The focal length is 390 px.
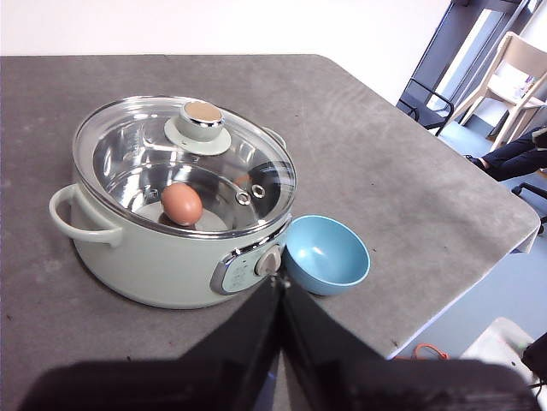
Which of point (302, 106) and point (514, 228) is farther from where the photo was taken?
point (302, 106)

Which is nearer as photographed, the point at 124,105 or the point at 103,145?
the point at 103,145

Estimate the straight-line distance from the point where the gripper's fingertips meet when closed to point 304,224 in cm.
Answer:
40.6

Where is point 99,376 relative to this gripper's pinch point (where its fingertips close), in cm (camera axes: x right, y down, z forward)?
(-2.5, -0.3, -7.8)

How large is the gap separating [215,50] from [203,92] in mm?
223

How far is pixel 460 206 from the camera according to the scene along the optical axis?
79.4 centimetres

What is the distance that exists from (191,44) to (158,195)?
0.556 m

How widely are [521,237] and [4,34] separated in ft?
3.398

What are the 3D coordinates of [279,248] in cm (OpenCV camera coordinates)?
(-0.1, 4.7, 42.4)

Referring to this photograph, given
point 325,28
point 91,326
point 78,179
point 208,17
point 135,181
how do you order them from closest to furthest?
point 78,179 < point 91,326 < point 135,181 < point 208,17 < point 325,28

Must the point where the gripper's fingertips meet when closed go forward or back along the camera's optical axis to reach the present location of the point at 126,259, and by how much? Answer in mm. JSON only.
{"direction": "forward", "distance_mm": 230}

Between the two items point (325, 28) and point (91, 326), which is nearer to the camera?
point (91, 326)

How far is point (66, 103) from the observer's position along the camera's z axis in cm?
64.8

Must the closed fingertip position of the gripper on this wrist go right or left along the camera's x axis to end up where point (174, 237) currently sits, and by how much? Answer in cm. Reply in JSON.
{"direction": "left", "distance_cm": 9.3}

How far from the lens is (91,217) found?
14.00 inches

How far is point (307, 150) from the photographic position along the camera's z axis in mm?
775

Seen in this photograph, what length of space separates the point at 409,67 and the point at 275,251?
1.460 metres

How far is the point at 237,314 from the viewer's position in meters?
0.098

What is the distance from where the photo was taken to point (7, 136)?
0.554 metres

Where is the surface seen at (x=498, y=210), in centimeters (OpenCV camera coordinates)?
(46.5, 0.9, 82.9)

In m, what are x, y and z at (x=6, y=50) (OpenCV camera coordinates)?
(-0.493, -0.281, 0.697)

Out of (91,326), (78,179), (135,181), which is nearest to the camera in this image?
(78,179)

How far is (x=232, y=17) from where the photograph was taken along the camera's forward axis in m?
0.937

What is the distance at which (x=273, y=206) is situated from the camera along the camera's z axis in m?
0.438

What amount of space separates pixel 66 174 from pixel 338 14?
0.924 meters

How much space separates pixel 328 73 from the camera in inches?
43.73

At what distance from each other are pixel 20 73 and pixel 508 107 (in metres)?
2.819
